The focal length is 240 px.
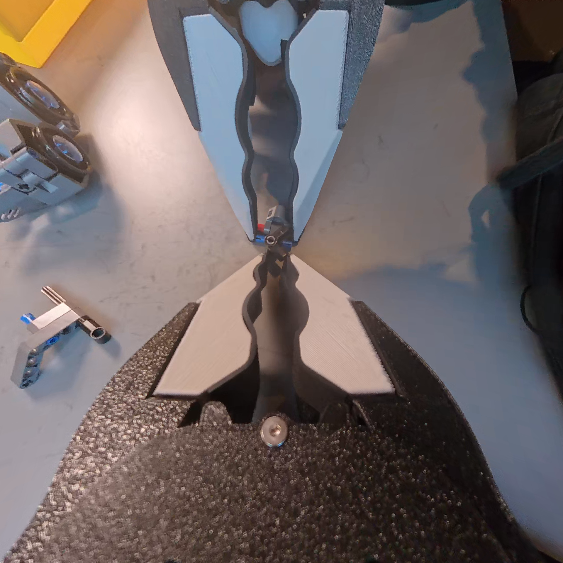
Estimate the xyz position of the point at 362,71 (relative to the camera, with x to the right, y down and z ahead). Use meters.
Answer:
(0.036, -0.092, 0.103)

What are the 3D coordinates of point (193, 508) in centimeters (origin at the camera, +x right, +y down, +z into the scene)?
(-1.5, 4.0, 4.1)

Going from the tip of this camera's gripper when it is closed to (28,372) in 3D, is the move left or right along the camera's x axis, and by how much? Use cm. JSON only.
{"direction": "left", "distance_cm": 14.3}

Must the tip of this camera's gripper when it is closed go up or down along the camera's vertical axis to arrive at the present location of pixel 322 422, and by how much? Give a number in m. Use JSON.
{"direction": "down", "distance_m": 0.049}

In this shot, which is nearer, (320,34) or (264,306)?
(320,34)

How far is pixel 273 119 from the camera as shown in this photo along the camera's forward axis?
18.1cm

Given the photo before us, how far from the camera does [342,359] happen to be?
0.240 ft

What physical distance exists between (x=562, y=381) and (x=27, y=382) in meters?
0.304

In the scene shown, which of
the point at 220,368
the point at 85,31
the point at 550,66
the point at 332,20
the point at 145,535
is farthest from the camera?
the point at 85,31

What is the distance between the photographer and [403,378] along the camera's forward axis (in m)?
0.068

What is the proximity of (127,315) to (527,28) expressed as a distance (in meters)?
0.402

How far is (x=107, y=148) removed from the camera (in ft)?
0.579

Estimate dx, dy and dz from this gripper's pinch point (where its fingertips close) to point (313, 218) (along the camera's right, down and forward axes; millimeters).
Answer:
(22, -29, 10)

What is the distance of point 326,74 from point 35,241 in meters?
0.205

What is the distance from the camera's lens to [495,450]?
5.07 inches

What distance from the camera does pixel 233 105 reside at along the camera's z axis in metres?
0.112

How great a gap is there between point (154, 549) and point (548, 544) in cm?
19.7

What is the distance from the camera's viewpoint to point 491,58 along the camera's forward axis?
0.191 metres

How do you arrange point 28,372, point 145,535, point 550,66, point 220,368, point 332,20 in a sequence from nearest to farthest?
point 145,535
point 220,368
point 332,20
point 28,372
point 550,66

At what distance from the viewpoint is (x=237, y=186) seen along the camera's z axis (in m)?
0.130

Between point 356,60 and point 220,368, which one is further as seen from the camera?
point 356,60

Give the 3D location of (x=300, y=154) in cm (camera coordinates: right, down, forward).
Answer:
(1.0, -6.5, 12.1)

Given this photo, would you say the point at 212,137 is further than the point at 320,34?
Yes

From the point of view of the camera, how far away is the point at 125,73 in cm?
19.2

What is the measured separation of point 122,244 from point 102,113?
0.370 ft

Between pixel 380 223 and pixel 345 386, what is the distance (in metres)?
0.127

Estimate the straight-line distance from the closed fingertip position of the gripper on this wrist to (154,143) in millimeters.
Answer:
132
